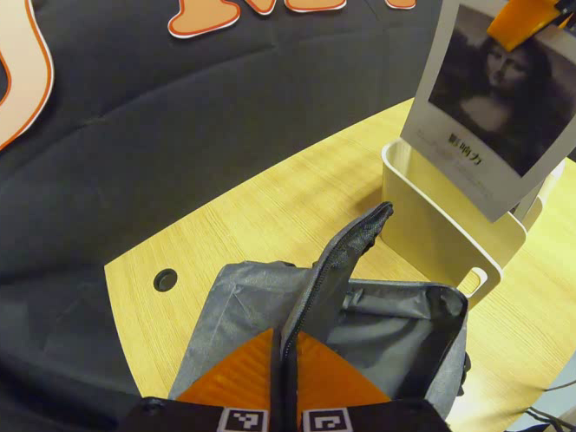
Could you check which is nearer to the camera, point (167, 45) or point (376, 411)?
point (376, 411)
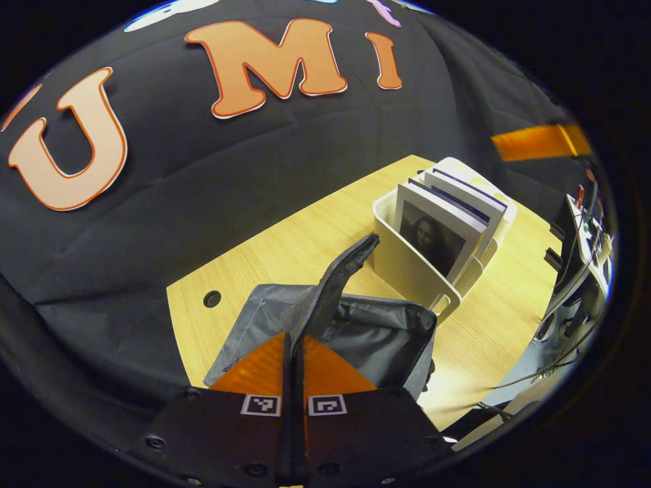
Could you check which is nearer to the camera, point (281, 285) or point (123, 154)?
point (123, 154)
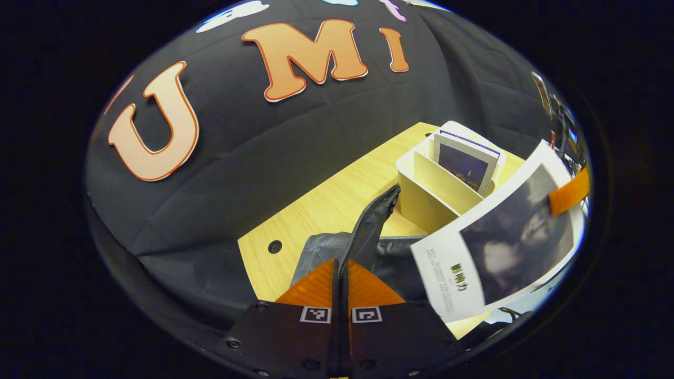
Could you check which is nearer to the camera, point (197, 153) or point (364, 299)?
point (364, 299)
